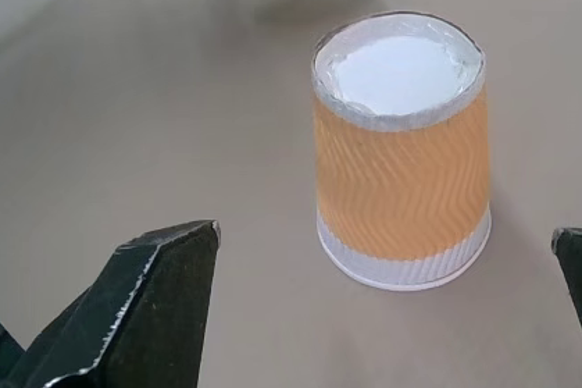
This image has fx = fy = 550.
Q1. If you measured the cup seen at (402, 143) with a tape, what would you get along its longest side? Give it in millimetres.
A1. Somewhere around 105 millimetres.

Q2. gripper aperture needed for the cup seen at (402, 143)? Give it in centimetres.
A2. I'd estimate 6.0 centimetres.

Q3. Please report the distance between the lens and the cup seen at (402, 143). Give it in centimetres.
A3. Its depth is about 17.4 centimetres.

